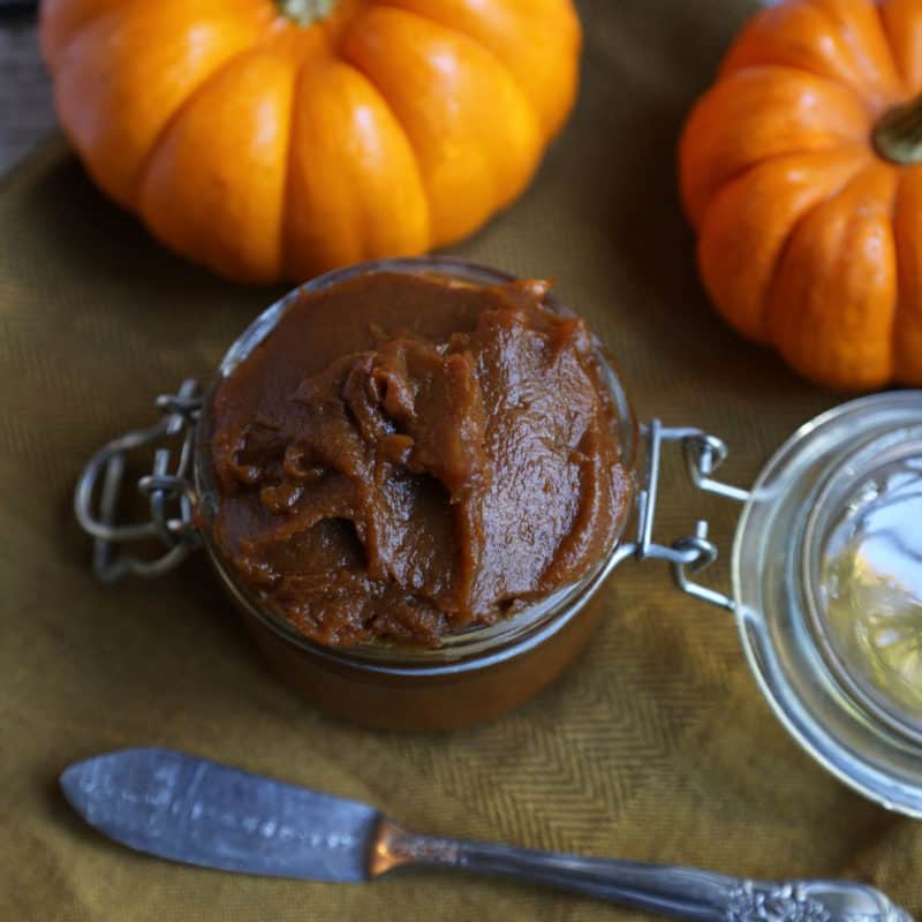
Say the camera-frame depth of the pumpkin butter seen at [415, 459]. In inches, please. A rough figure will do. The camera sees the pumpkin butter seen at [415, 459] at a depth of 11 in.
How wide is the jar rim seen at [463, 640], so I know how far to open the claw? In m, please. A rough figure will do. In reality, the jar rim seen at [463, 640] is 0.08 m wide.
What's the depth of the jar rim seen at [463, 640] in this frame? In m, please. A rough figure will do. The jar rim seen at [463, 640] appears at a camera distance of 0.29 m.
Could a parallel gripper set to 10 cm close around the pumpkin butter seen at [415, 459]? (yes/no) yes
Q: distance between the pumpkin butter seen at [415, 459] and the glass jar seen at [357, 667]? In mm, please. Going straight from the pumpkin butter seen at [415, 459] to the glass jar seen at [357, 667] covers 45 mm.
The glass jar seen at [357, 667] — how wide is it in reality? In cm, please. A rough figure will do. The span of the glass jar seen at [357, 667] from edge to edge is 9 cm.
